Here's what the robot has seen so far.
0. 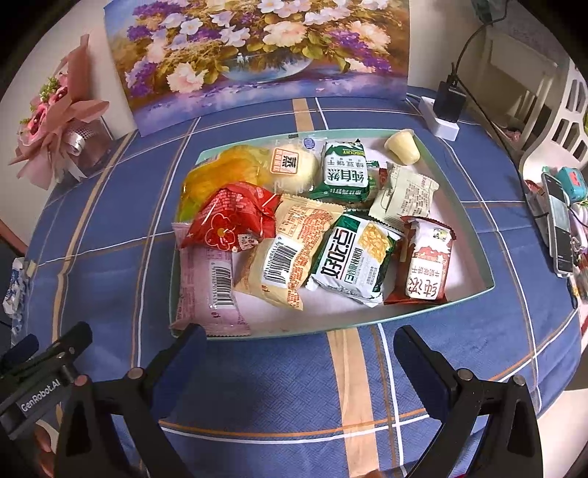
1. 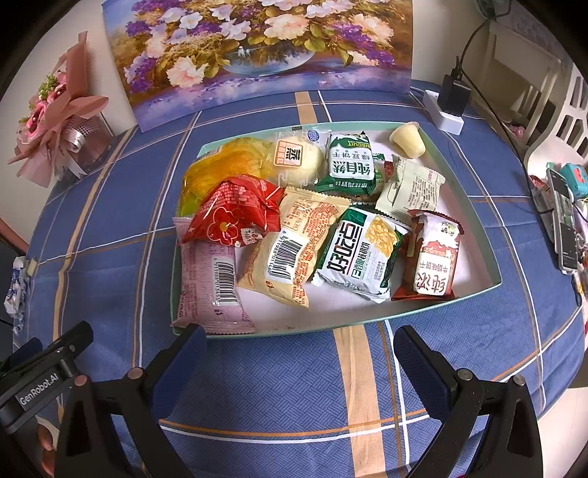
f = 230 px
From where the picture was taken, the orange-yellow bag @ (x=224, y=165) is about 7.2 inches away.
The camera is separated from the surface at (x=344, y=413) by 5.6 inches.
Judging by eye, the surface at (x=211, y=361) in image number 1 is 6.6 inches from the camera.
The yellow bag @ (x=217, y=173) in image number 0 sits 7.5 inches from the camera.
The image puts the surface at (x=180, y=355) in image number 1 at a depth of 3.0 inches.
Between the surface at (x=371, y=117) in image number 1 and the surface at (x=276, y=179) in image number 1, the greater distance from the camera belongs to the surface at (x=371, y=117) in image number 1.
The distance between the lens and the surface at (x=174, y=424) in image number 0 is 5.7 inches.
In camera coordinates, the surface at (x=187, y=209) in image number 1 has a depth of 7.8 inches.
